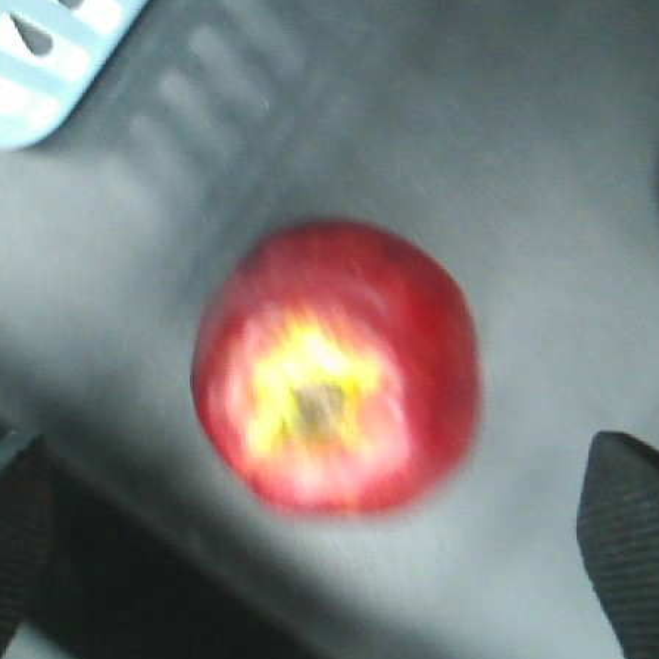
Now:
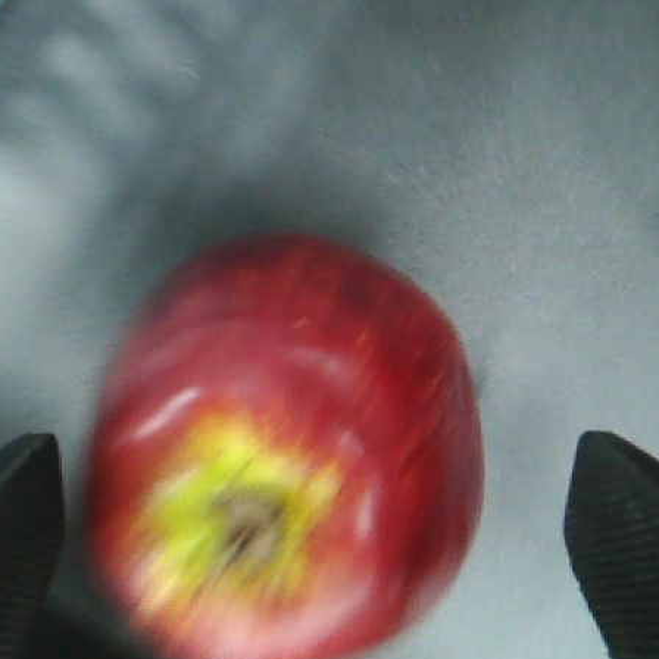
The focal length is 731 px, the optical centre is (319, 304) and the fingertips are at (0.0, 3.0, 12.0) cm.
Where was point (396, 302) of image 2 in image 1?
[421, 265]
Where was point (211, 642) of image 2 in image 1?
[293, 482]
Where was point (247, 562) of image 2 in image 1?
[315, 428]
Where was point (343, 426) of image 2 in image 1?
[385, 335]
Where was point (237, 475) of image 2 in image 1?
[309, 369]
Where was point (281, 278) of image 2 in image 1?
[340, 243]
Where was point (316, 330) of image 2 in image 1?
[367, 275]
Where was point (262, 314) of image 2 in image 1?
[327, 264]
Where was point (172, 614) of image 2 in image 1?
[265, 464]
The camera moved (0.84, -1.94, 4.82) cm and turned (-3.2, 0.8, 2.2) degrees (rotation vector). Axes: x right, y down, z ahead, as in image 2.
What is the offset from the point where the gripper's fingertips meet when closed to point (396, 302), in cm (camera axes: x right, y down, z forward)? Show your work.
Same point in image 1: (421, 265)
Lens distortion: small
Without the rotation = (421, 265) rotated by (3.2, -0.8, -2.2) degrees = (409, 220)
Shift in y = 220 − 302 = -82 px
Pixels from centre = 220 − 304 = -84 px
Depth = (focal length × move down − pixels from centre × move ahead) ÷ shift = (731 × (-1.94) − (-84) × 4.82) ÷ (-82) = (-1418.14 − (-404.88)) ÷ (-82) = -1013.26 ÷ (-82) = 12.4 cm
Right of the camera = (x − centre x) × depth ÷ focal length = (396 − 319) × 12.4 ÷ 731 = 1.3 cm
Down from the camera = (y − centre y) × depth ÷ focal length = (302 − 304) × 12.4 ÷ 731 = 0.0 cm
Offset = (right, down, depth) − fingertips = (1.3, 0.0, 12.4) − (0.0, 3.0, 12.0) = (1.3, -3.0, 0.4) cm
Would the fingertips close on that exact spot? no
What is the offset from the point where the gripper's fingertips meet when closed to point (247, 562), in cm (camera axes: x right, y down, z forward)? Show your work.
Same point in image 1: (315, 428)
Lens distortion: small
Without the rotation = (315, 428) rotated by (3.2, -0.8, -2.2) degrees = (309, 387)
Shift in y = 387 − 562 = -175 px
Pixels from centre = 387 − 304 = 83 px
Depth = (focal length × move down − pixels from centre × move ahead) ÷ shift = (731 × (-1.94) − 83 × 4.82) ÷ (-175) = (-1418.14 − 400.06) ÷ (-175) = -1818.2 ÷ (-175) = 10.4 cm
Right of the camera = (x − centre x) × depth ÷ focal length = (247 − 319) × 10.4 ÷ 731 = -1.0 cm
Down from the camera = (y − centre y) × depth ÷ focal length = (562 − 304) × 10.4 ÷ 731 = 3.7 cm
Offset = (right, down, depth) − fingertips = (-1.0, 3.7, 10.4) − (0.0, 3.0, 12.0) = (-1.0, 0.7, -1.6) cm
Would the fingertips close on that exact spot? yes
